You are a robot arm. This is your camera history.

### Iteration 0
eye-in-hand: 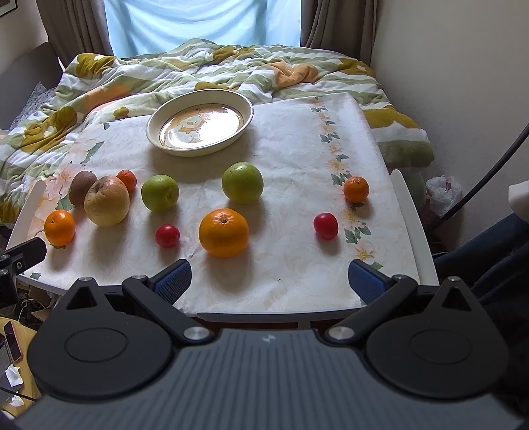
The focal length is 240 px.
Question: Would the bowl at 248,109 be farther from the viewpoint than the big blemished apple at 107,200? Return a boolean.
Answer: True

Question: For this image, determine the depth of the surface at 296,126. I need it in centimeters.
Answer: 43.5 cm


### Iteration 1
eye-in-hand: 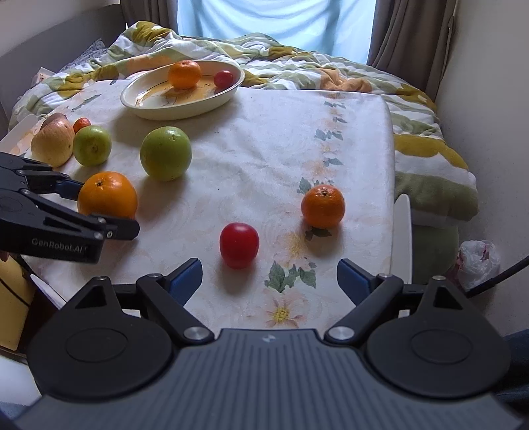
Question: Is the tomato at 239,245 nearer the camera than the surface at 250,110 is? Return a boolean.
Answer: True


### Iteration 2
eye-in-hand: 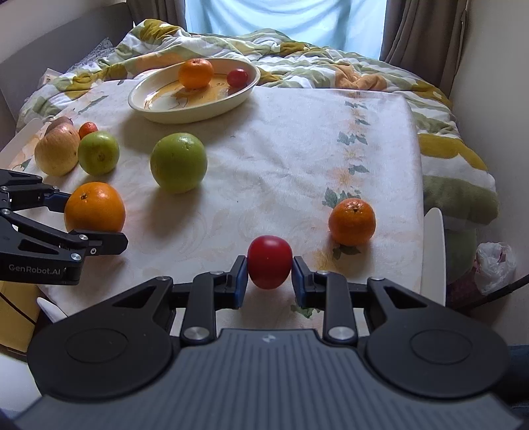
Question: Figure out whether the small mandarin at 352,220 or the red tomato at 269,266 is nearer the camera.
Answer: The red tomato

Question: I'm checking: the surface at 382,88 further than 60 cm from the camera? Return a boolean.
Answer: True

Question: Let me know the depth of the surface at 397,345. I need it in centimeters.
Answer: 4.7 cm

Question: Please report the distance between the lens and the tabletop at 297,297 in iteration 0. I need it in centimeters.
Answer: 25.4 cm

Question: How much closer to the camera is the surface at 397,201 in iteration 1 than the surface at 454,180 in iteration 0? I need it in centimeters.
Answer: 47.3 cm


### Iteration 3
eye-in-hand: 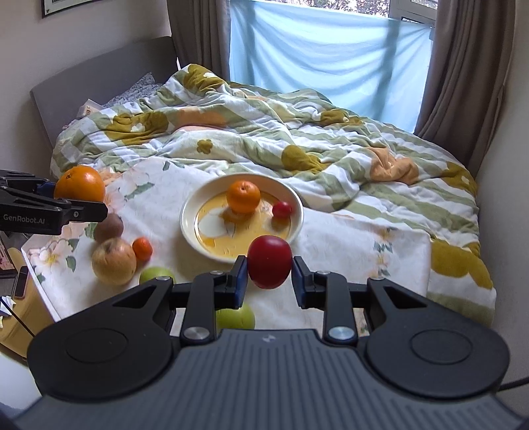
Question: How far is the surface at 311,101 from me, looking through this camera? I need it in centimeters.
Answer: 117.3 cm

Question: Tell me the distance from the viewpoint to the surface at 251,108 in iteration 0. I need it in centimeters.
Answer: 41.3 cm

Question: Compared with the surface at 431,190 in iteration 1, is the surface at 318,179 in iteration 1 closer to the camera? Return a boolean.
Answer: True

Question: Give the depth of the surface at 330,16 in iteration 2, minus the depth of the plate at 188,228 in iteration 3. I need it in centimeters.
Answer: 73.4 cm

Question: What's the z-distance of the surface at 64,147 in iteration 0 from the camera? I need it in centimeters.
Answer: 71.3 cm

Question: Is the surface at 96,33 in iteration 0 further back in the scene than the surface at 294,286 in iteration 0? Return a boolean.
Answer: True

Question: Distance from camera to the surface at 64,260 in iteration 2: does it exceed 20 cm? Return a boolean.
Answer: False

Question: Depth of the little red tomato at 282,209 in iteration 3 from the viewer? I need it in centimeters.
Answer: 39.7 cm

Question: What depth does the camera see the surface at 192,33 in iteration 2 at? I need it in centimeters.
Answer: 118.0 cm

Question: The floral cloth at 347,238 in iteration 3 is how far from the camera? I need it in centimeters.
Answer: 38.8 cm

